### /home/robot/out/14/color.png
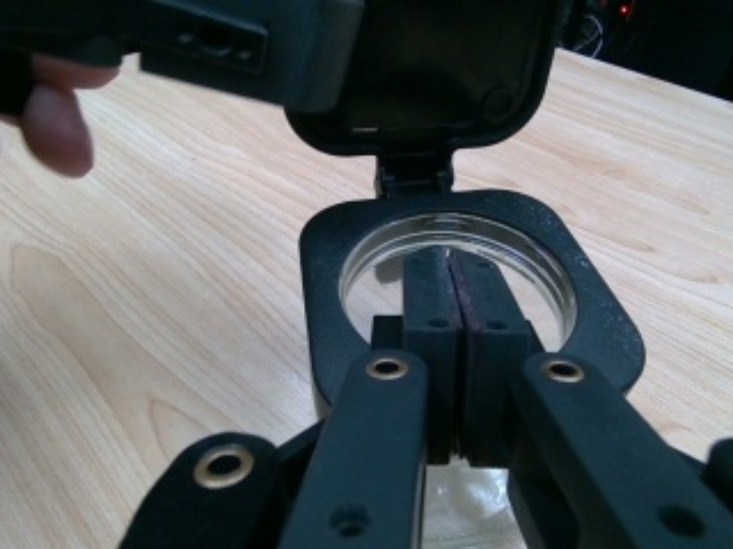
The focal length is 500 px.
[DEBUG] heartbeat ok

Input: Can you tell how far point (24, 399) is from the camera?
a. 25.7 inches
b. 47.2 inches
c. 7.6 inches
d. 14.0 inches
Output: c
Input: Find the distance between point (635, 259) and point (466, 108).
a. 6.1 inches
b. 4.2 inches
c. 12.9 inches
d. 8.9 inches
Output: a
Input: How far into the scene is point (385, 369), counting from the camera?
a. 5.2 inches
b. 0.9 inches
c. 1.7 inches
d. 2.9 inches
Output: d
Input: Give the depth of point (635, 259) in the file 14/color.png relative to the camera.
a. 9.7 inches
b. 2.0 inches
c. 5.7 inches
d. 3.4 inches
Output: a
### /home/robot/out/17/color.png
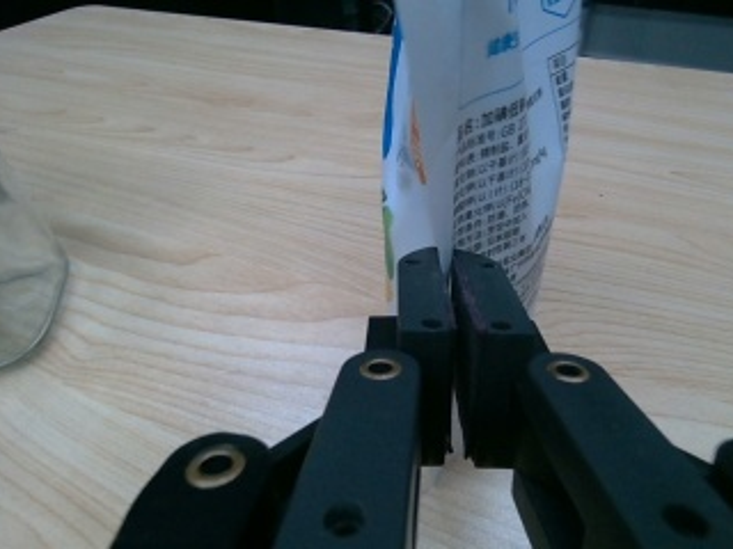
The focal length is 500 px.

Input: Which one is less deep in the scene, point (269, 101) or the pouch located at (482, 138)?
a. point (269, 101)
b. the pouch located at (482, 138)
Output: b
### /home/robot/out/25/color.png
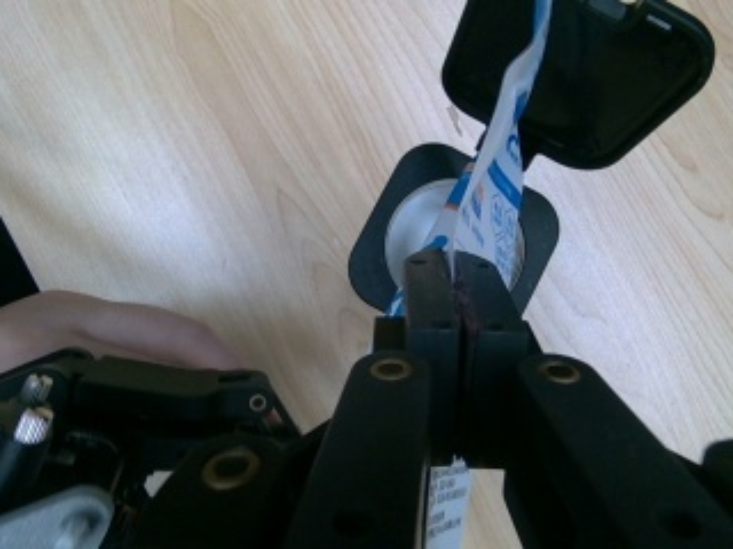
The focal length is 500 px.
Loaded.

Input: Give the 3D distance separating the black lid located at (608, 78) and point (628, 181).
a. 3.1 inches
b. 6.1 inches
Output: b
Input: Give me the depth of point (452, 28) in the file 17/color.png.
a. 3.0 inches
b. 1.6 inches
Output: a
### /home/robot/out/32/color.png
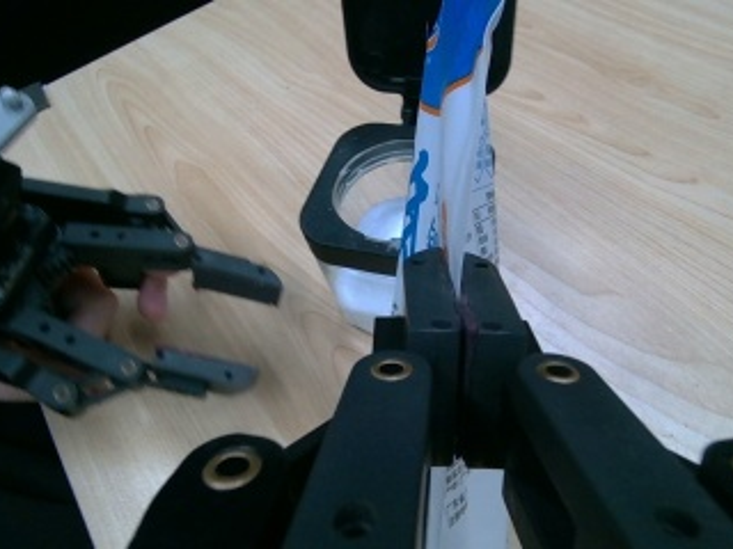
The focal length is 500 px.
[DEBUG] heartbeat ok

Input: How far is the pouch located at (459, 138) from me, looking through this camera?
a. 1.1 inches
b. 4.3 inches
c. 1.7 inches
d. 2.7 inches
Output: b
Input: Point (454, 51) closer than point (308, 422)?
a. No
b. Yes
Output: b
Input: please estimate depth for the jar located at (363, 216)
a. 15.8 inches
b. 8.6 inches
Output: b
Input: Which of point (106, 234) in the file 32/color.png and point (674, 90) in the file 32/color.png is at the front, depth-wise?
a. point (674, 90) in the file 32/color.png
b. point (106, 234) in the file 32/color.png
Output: b
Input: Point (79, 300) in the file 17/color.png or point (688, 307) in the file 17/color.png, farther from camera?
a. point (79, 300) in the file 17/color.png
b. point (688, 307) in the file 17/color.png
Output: a
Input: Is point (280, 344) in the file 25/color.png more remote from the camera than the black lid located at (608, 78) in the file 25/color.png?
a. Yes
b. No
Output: a
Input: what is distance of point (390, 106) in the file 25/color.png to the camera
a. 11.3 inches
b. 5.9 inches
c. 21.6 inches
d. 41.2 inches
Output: a
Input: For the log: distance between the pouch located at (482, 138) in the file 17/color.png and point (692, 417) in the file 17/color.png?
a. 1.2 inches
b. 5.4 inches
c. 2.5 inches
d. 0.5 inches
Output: b
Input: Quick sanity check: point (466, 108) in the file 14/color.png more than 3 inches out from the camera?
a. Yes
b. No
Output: a
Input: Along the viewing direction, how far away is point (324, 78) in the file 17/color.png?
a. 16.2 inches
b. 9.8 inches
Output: a
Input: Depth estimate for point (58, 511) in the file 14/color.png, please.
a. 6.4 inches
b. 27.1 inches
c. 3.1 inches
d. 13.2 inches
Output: a
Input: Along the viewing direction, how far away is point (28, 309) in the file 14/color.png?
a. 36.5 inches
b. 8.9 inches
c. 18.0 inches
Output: b
